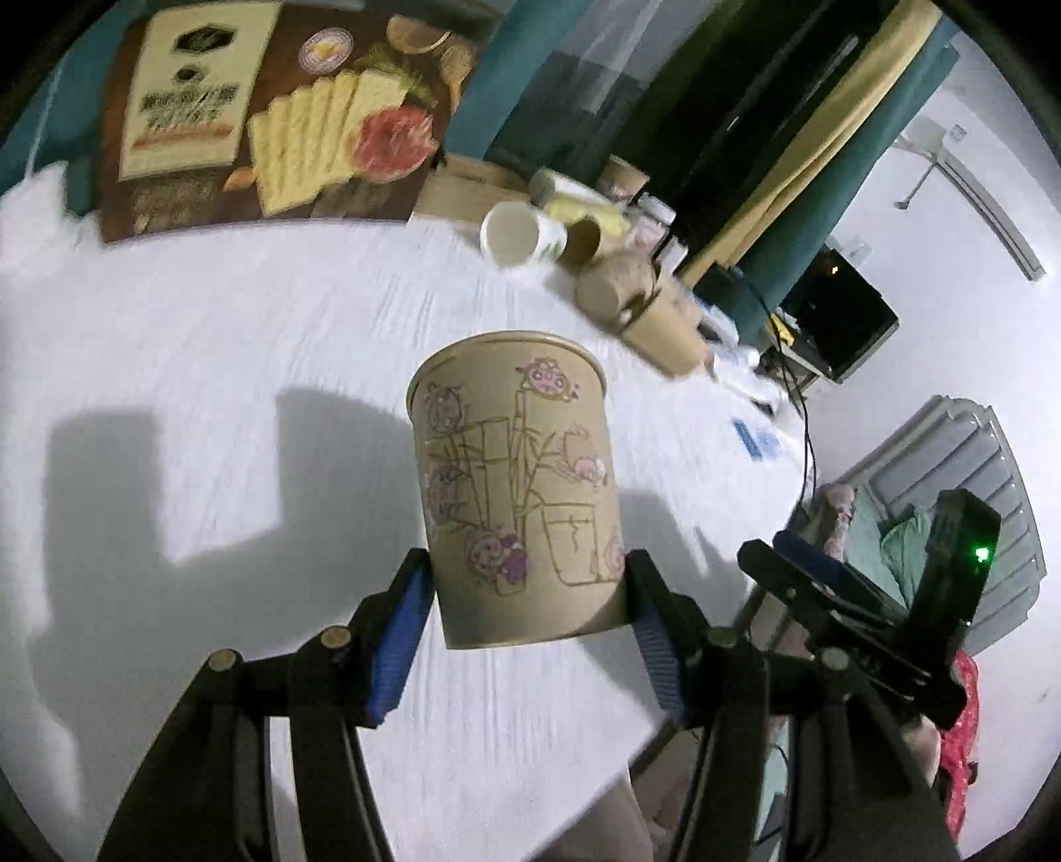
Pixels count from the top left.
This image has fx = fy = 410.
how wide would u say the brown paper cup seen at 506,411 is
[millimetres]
~53 mm
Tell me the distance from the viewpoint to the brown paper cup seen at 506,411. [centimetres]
~10.2 cm
